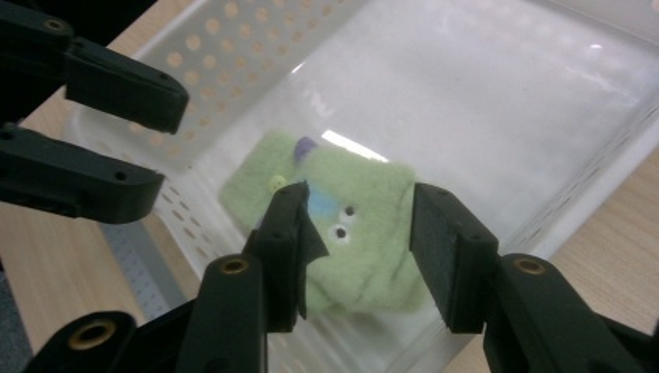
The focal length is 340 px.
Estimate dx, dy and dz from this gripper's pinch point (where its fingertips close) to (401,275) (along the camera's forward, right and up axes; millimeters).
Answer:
(31, 22, -32)

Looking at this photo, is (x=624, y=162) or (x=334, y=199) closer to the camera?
(x=624, y=162)

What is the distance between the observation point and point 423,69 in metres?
0.229

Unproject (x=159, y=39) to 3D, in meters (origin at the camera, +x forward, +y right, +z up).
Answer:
(0.188, -0.095, 0.082)

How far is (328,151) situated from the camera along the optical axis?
6.71 inches

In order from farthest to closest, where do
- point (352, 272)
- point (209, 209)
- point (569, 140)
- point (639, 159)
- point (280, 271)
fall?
point (209, 209) > point (569, 140) > point (352, 272) > point (639, 159) > point (280, 271)

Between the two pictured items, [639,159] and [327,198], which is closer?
[639,159]

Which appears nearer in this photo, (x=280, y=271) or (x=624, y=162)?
(x=280, y=271)

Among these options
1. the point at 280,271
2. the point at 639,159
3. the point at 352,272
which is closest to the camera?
the point at 280,271

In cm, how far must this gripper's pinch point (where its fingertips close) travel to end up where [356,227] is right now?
4.7

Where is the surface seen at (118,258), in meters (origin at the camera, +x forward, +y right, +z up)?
(0.138, -0.086, -0.030)

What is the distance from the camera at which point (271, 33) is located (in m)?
0.231

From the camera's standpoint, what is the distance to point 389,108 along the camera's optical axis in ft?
0.740

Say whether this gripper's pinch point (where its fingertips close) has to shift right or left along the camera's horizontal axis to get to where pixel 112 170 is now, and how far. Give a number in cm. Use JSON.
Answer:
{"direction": "left", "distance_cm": 6.2}

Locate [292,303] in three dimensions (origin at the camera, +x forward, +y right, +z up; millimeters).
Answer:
(74, -8, -26)

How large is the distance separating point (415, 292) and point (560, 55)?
173mm

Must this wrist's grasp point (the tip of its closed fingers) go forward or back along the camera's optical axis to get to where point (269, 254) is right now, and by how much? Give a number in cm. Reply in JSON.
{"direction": "back", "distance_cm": 4.0}

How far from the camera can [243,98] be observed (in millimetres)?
250

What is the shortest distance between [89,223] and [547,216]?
306mm

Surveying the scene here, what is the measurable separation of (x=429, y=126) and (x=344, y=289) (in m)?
0.121

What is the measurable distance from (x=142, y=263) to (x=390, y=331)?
0.403 feet

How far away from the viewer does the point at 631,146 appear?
0.340 feet

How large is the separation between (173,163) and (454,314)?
0.220m

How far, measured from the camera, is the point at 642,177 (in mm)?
170

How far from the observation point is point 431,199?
9.0 cm

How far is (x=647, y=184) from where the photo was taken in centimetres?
16.9
